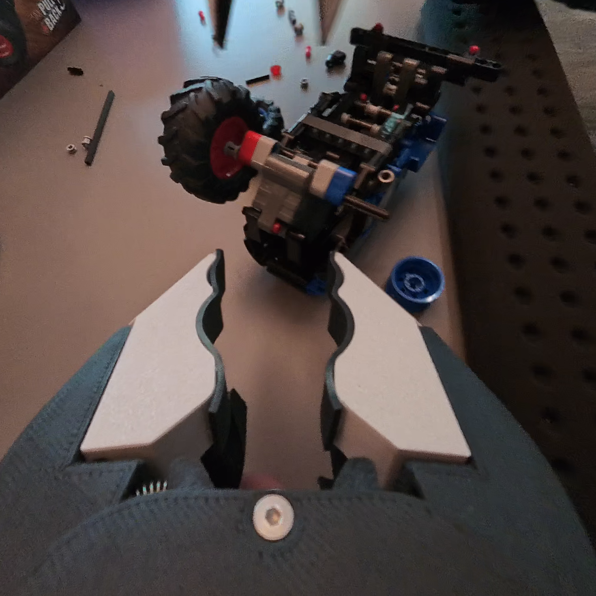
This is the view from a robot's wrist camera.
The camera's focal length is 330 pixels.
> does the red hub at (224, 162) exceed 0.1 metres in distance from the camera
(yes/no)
Yes
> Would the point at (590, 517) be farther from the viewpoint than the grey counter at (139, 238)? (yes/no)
No
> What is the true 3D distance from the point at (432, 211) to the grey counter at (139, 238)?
Approximately 0.220 metres
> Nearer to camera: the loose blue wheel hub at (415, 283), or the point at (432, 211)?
The loose blue wheel hub at (415, 283)
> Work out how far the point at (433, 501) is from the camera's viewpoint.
Approximately 0.057 metres
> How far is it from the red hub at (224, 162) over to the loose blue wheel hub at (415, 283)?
Approximately 0.134 metres
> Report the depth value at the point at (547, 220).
Approximately 0.211 metres
